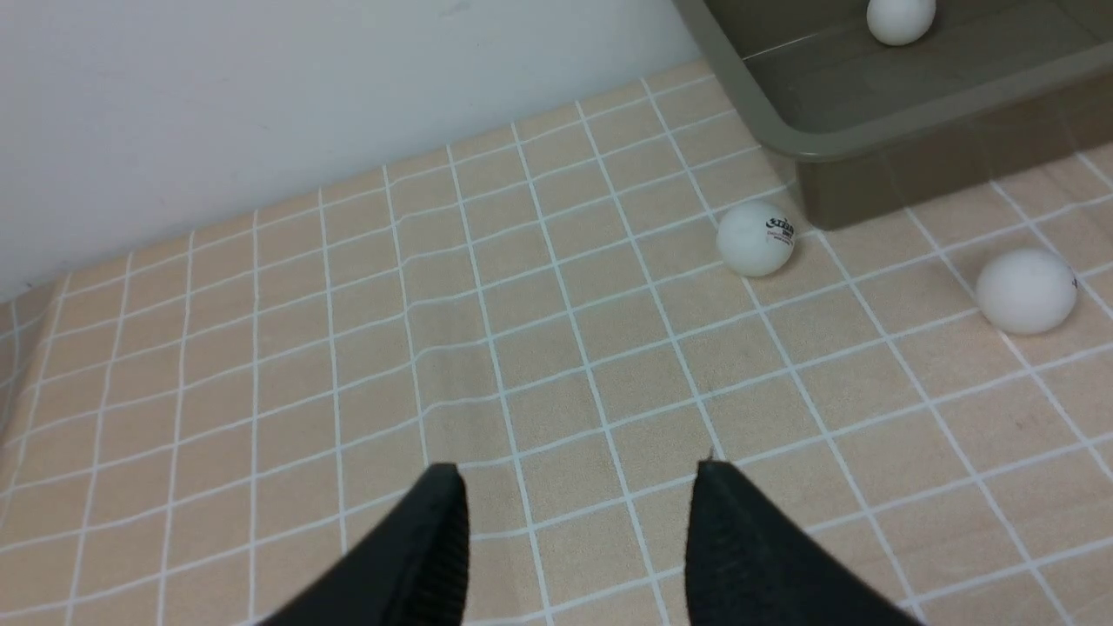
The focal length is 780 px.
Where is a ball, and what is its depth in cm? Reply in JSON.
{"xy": [1026, 292], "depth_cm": 34.4}
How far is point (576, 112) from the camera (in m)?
0.539
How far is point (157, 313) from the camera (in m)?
0.511
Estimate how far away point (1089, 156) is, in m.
0.420
